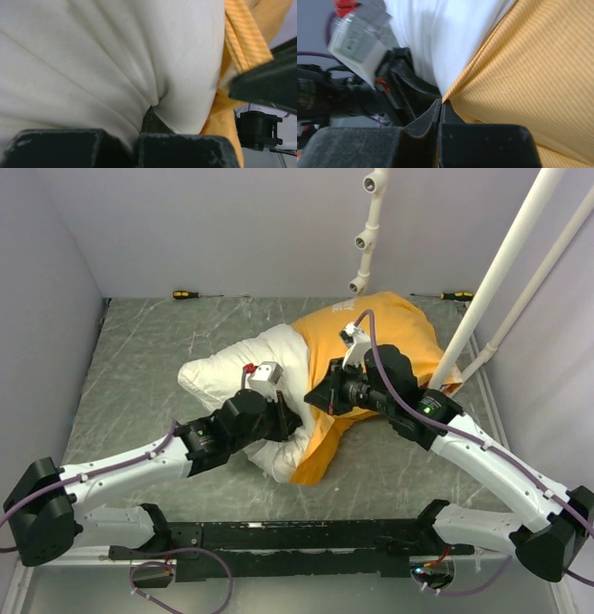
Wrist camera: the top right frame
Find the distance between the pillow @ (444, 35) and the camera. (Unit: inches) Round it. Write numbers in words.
Six inches
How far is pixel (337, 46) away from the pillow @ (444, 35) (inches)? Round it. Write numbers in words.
Four inches
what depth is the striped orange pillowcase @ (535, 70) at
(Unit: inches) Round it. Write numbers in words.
Four inches
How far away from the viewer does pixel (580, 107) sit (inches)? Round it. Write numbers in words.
Three inches
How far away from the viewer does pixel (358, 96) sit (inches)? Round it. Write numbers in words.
Seven inches
